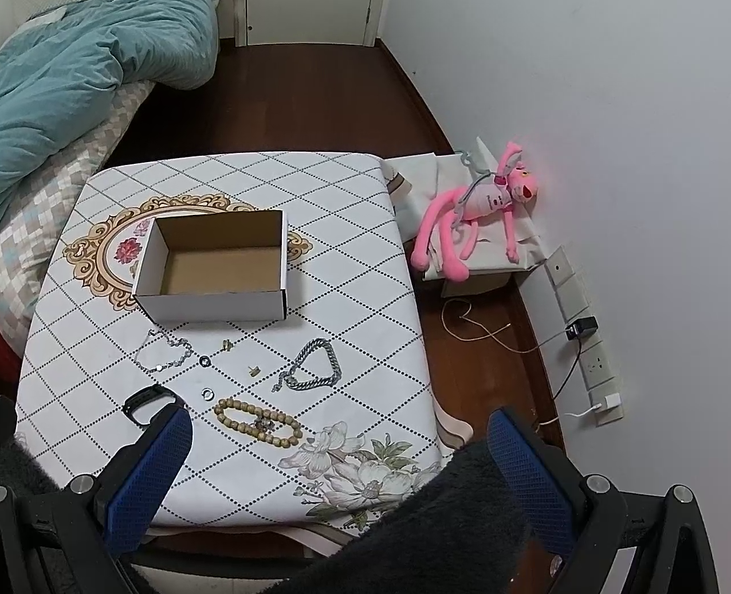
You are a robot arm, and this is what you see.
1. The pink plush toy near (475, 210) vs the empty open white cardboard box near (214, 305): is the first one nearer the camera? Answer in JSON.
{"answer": false}
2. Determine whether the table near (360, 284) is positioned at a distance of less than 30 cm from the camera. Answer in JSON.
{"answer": false}
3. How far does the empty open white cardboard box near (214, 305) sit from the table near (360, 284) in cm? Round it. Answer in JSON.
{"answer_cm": 19}
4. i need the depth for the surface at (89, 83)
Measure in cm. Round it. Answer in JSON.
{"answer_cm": 47}
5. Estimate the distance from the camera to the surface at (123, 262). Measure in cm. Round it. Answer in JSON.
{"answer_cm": 43}
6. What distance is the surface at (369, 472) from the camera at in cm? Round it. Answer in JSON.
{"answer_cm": 35}
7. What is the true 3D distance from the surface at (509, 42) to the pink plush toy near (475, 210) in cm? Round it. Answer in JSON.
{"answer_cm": 56}
